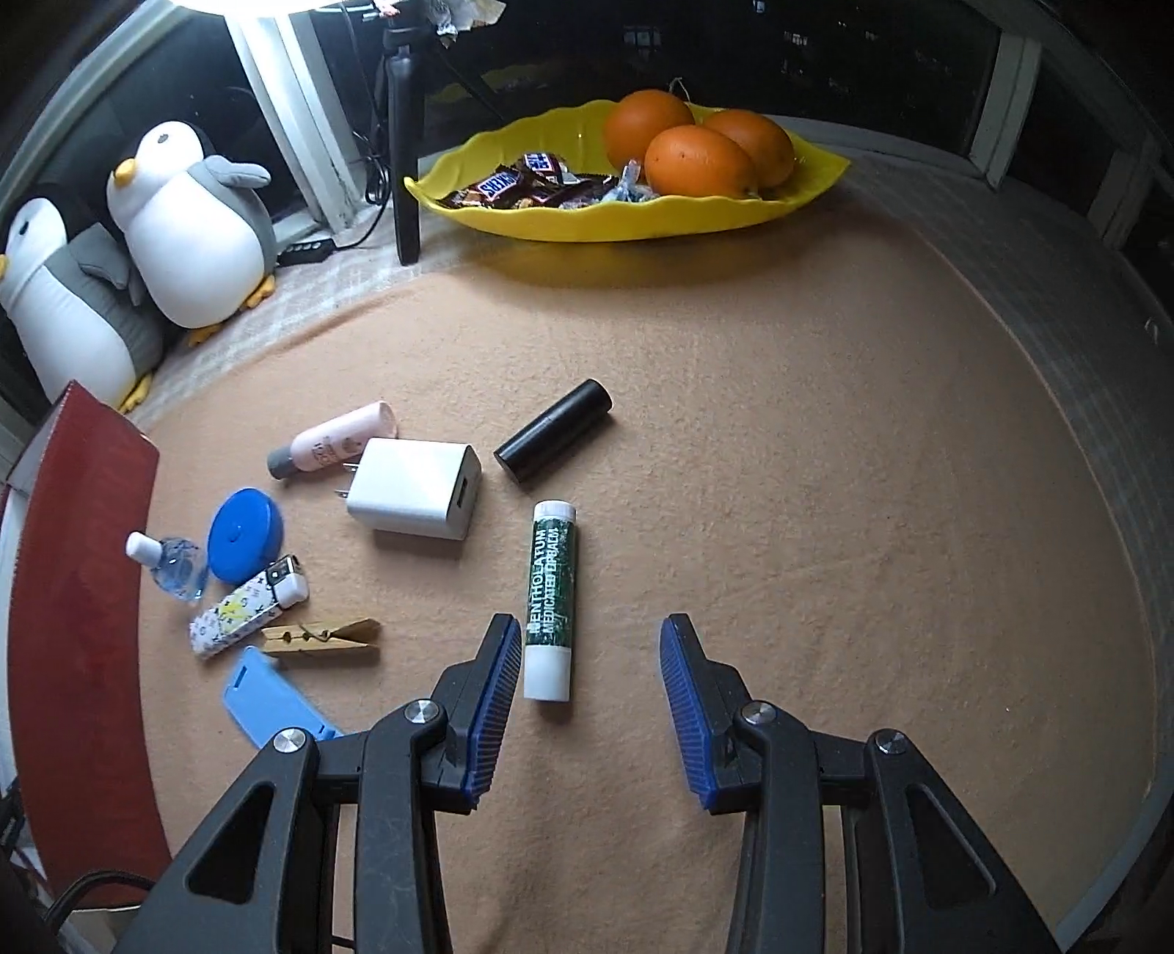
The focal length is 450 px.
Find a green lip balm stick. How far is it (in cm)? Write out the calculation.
Pixel: (551, 595)
Endpoints: (545, 701), (556, 500)
Apparent span = sqrt((556 - 545)**2 + (701 - 500)**2) = 201 px
Real span ~ 7.0 cm
Depth = focal length * real span / apparent span = 450 * 7.0 / 201 = 15.7 cm
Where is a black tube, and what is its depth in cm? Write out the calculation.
Pixel: (555, 430)
Endpoints: (505, 471), (607, 391)
Apparent span = sqrt((607 - 505)**2 + (471 - 391)**2) = 130 px
Real span ~ 5.3 cm
Depth = focal length * real span / apparent span = 450 * 5.3 / 130 = 18.3 cm
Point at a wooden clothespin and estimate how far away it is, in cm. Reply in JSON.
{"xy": [323, 635], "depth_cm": 15.2}
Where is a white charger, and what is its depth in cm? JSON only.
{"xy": [415, 489], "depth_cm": 16.1}
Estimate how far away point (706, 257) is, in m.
0.237
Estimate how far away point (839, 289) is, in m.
0.222
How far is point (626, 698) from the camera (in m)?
0.147
